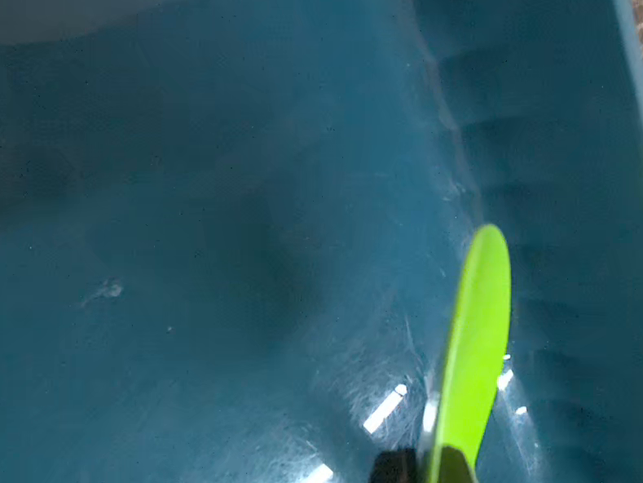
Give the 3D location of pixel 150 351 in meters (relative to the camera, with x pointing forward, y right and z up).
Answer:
(0.151, -0.041, -0.024)

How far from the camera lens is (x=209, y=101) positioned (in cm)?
14.6

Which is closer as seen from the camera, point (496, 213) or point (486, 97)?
point (486, 97)

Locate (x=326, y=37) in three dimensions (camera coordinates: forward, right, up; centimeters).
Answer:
(15.6, 0.2, 5.6)

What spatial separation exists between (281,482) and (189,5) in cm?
12.6

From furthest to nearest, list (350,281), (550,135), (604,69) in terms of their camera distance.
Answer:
(350,281) > (550,135) > (604,69)

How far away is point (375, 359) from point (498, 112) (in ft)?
0.272

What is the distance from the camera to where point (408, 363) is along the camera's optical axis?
186mm

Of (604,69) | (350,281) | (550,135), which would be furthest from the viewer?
(350,281)

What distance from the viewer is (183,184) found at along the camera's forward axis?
5.80 inches

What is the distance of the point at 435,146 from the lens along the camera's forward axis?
17.7 cm

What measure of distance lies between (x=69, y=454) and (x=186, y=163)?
0.068 meters

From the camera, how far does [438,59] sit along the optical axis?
6.51 inches

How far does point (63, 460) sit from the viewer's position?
14.6 centimetres

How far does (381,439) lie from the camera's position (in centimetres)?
18.5

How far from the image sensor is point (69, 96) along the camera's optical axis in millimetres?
133

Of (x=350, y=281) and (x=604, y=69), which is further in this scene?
(x=350, y=281)

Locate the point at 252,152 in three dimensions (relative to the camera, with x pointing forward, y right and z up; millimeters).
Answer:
(153, -18, 24)

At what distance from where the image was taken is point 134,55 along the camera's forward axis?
13.7 cm

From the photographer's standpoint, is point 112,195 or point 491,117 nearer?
point 112,195

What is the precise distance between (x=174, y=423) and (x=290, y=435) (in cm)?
3.3

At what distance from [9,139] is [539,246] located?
15.0cm

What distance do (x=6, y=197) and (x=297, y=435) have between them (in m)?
0.096
